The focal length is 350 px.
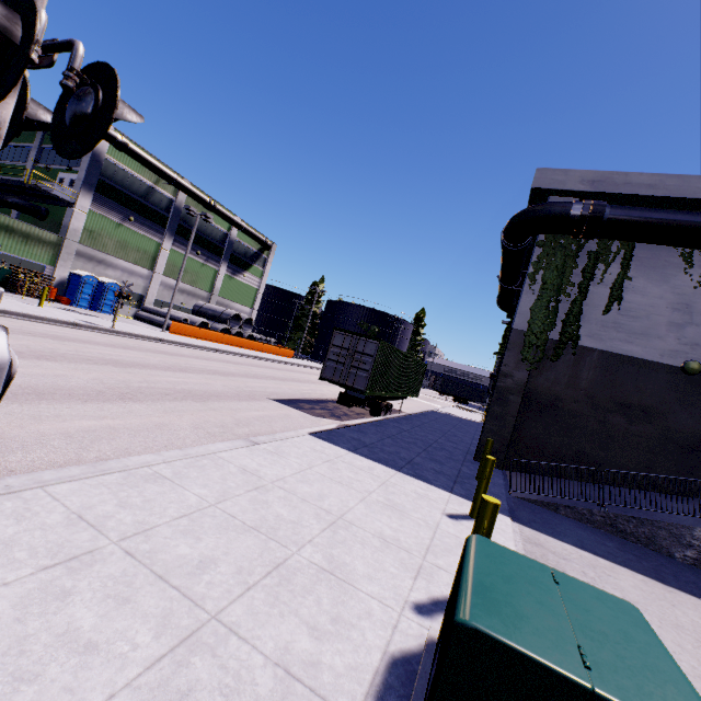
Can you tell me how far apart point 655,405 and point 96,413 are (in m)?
15.5

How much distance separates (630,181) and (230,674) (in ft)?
50.7

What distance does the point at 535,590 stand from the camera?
2428 mm

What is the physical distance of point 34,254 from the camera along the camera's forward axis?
87.1 feet

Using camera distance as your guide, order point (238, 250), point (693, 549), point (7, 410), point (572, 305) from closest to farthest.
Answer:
point (7, 410) → point (693, 549) → point (572, 305) → point (238, 250)

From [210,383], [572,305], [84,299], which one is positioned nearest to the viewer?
[572,305]

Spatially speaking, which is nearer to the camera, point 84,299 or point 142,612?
point 142,612

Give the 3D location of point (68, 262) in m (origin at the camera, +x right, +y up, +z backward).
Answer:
(-22.88, 7.15, -28.44)

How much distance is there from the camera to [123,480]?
4352mm

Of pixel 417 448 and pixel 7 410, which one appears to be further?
pixel 417 448

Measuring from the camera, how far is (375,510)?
5.66 m

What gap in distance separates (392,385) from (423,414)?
668cm

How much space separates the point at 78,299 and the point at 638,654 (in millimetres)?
35742

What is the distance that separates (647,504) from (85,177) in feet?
128

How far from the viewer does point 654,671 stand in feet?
6.37

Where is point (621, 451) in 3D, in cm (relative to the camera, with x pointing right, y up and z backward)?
(881, -329, -1139)

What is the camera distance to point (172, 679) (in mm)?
2205

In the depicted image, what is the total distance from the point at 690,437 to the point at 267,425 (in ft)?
42.3

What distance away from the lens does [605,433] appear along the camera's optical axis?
11.6 metres

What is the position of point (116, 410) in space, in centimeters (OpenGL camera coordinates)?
(-506, -129, -759)

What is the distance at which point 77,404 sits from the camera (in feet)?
23.7

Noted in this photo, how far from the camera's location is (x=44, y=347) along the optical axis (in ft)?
37.6

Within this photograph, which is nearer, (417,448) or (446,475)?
(446,475)
